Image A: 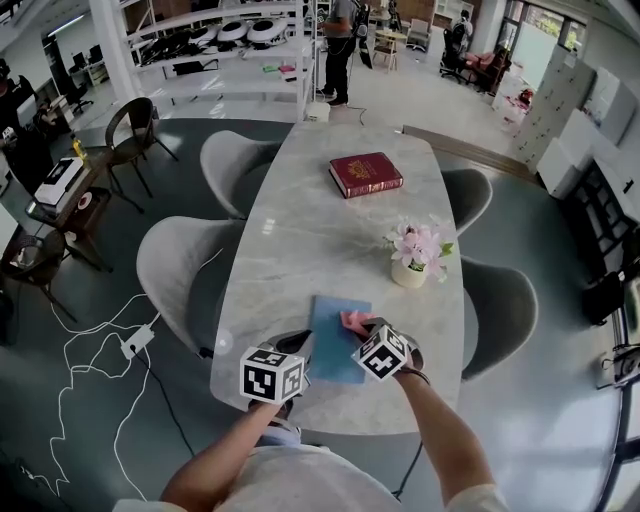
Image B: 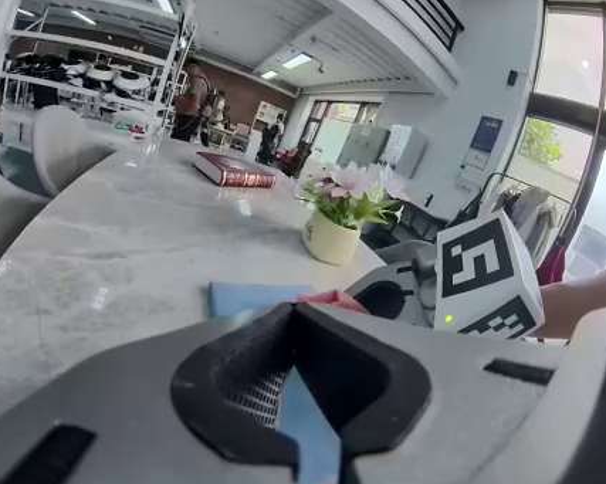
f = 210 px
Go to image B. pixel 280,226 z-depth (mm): 480
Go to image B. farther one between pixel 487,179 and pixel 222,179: pixel 487,179
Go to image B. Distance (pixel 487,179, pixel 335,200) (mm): 2745
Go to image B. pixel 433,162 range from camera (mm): 2635
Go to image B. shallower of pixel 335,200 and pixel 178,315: pixel 178,315
